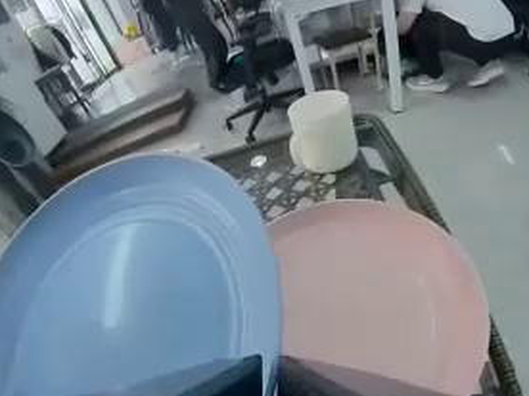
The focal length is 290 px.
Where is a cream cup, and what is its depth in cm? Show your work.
Pixel: (321, 129)
Edge pixels: (289, 138), (354, 127)
Apparent span = sqrt((354 - 289)**2 + (138 - 127)**2) = 66 px
Actual span ~ 8.6 cm
Distance from the camera = focal length * actual span / apparent span = 290 * 8.6 / 66 = 37.8 cm
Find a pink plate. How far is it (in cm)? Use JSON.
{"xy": [390, 293], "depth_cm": 25.3}
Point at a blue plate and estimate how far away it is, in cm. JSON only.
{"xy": [121, 272], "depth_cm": 15.3}
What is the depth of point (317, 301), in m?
0.275
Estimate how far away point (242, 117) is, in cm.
216.4
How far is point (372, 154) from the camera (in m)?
0.417
